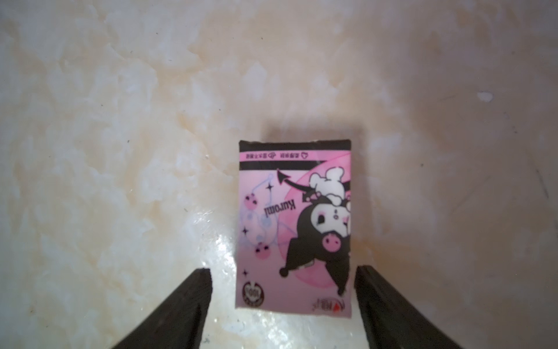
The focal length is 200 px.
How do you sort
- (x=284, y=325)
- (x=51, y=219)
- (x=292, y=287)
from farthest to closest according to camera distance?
(x=51, y=219) → (x=284, y=325) → (x=292, y=287)

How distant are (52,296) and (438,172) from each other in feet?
0.819

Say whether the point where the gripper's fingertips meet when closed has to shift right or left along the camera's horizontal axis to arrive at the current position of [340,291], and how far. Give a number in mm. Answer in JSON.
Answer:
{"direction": "right", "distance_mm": 25}

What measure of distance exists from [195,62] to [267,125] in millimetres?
62

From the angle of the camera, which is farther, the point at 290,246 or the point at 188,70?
the point at 188,70

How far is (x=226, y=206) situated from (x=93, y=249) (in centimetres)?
9.6

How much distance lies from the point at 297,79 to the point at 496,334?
157mm

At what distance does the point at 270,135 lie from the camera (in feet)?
0.378

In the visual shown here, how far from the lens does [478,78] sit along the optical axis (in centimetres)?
10.1

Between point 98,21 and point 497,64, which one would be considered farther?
point 98,21

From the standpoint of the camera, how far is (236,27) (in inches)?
4.79

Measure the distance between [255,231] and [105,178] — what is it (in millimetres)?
115

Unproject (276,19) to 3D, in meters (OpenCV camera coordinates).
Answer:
(-0.002, -0.086, 0.118)

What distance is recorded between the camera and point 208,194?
11.9 centimetres

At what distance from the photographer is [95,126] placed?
0.437 feet

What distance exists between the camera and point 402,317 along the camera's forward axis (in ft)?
0.228

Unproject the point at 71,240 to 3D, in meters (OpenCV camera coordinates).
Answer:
(-0.140, 0.043, 0.132)

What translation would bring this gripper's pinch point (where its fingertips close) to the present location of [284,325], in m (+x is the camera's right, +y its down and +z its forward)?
(0.002, 0.029, 0.014)

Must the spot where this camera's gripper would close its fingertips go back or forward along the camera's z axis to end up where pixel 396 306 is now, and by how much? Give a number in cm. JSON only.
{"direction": "back", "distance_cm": 2.2}

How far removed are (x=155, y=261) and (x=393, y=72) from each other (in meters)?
0.174

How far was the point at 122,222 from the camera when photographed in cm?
12.7

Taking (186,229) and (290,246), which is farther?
(186,229)

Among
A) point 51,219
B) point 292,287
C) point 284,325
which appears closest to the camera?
point 292,287

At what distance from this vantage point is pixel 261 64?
0.387 ft

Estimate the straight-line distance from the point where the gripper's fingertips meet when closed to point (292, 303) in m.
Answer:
0.012

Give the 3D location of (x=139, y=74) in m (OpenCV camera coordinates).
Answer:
(-0.094, -0.061, 0.130)

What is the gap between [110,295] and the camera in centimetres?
12.6
